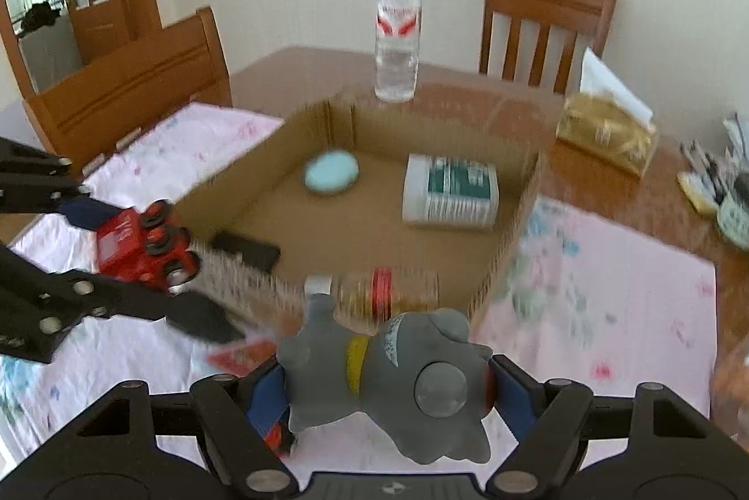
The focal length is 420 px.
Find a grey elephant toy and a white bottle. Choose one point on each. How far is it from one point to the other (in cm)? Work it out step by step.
Grey elephant toy: pixel (418, 377), depth ≈ 11.2 cm
White bottle: pixel (399, 6), depth ≈ 48.0 cm
Difference across the image ≈ 36.9 cm
Depth difference = 48.0 - 11.2 = 36.8 cm
Distance = sqrt(difference across the image^2 + depth difference^2) = sqrt(36.9^2 + 36.8^2) = 52.1 cm
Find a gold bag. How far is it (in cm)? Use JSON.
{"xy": [596, 125], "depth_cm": 47.2}
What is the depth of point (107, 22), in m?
1.589
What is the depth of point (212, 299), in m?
0.326
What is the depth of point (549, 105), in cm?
59.4
